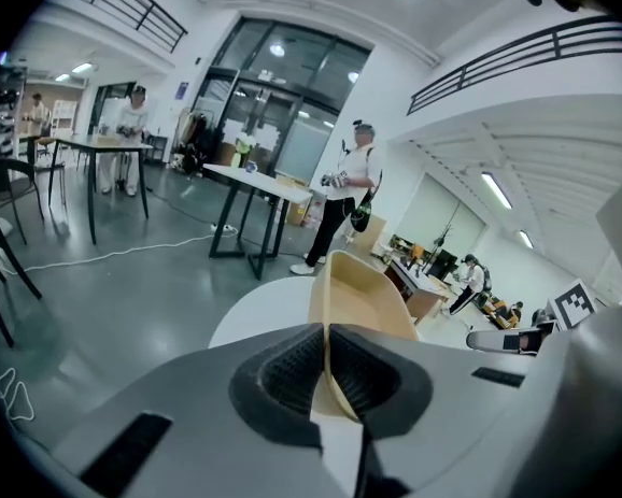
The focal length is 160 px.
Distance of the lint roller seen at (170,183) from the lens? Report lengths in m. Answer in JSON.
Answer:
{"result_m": null}
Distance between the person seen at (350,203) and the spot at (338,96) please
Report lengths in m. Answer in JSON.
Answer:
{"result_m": 3.13}
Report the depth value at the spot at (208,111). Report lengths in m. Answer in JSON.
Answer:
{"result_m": 2.63}
